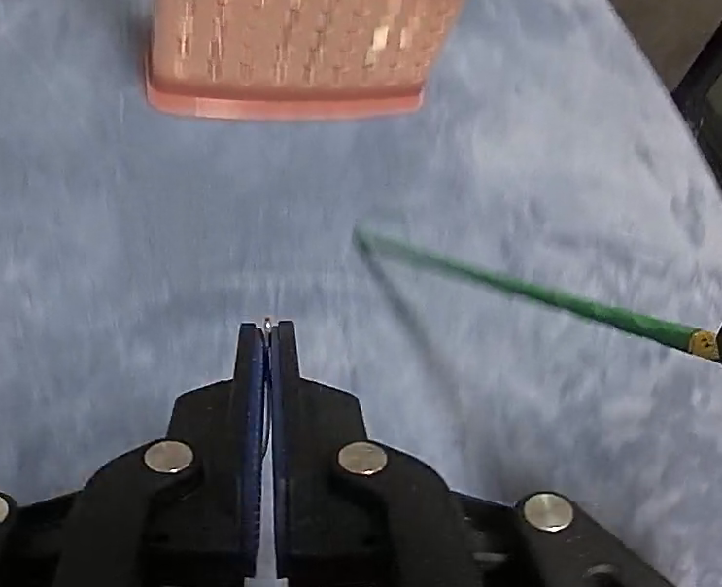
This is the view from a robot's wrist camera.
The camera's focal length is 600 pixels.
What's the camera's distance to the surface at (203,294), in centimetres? 28.6
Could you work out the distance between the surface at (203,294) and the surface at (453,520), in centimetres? 23.0
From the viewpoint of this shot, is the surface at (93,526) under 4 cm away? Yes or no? No
